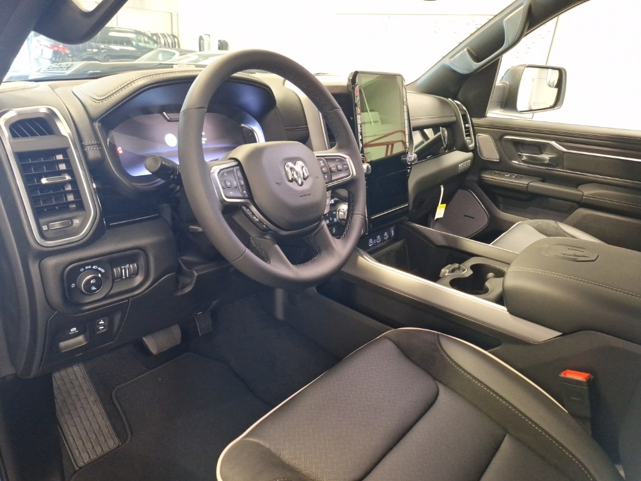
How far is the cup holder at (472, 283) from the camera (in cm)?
96.5
